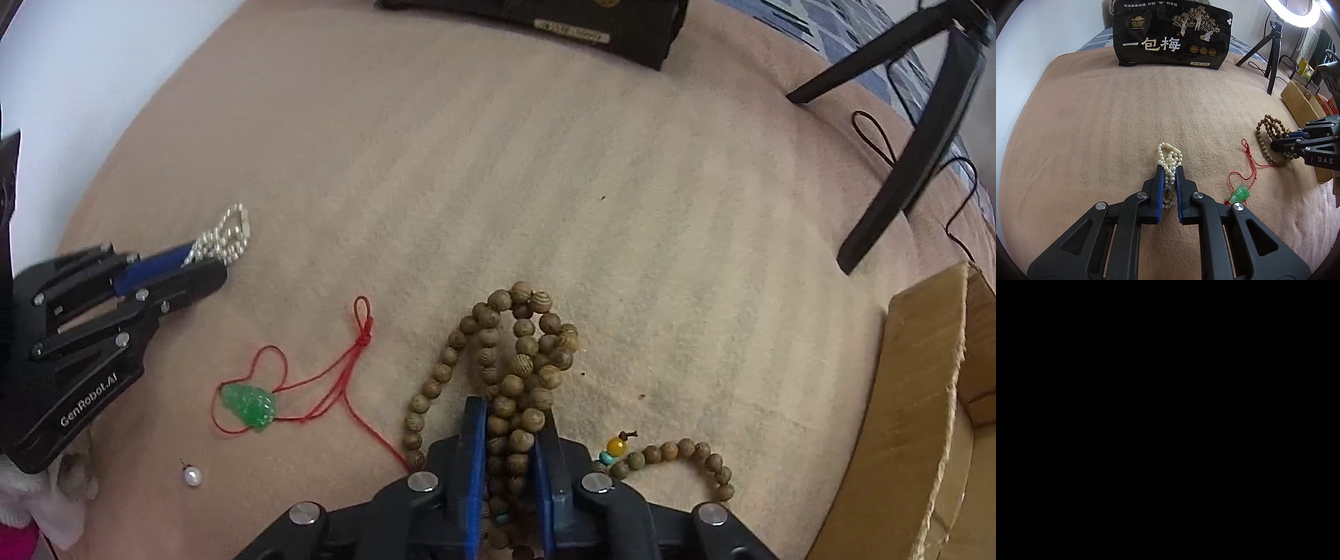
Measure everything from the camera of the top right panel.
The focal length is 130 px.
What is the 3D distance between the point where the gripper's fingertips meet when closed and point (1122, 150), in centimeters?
5.3

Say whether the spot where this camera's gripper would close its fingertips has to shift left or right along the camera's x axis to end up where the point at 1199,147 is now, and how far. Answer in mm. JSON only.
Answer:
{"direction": "right", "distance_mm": 35}

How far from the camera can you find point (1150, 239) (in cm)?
8.9

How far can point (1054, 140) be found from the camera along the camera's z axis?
0.419ft

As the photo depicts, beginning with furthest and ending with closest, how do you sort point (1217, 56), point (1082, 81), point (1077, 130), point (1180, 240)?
point (1217, 56) > point (1082, 81) > point (1077, 130) > point (1180, 240)

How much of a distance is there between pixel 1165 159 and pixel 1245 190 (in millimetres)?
96

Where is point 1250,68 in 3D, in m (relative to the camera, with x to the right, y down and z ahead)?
(0.264, -0.219, 0.329)

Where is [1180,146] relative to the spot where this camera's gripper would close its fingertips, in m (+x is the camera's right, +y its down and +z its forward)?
(0.013, -0.023, 0.014)

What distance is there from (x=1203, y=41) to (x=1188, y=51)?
3.8cm

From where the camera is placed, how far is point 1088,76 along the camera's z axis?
0.212 meters

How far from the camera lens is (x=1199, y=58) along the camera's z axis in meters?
0.242

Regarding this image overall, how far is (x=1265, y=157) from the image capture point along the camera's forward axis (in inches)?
5.73

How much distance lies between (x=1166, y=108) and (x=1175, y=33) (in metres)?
0.162

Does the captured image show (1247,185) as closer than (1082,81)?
Yes

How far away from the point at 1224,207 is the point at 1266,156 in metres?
0.129

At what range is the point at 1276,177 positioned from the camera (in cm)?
12.9

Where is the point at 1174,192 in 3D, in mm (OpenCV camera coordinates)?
(5, 50, 109)

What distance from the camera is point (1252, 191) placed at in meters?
0.119

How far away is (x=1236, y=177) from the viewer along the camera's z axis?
128 millimetres

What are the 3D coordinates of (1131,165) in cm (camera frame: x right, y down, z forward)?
(-3.7, 2.9, 12.7)

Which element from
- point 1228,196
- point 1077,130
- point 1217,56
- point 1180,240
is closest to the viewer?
point 1180,240

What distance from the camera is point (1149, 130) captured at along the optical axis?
0.153m

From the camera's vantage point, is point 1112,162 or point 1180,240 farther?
point 1112,162

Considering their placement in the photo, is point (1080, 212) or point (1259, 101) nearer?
point (1080, 212)

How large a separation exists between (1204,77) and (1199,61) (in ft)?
0.152

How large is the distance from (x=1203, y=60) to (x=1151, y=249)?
31.8 cm

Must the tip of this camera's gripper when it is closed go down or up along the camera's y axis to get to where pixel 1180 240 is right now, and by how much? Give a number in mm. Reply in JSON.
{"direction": "down", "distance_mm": 57}
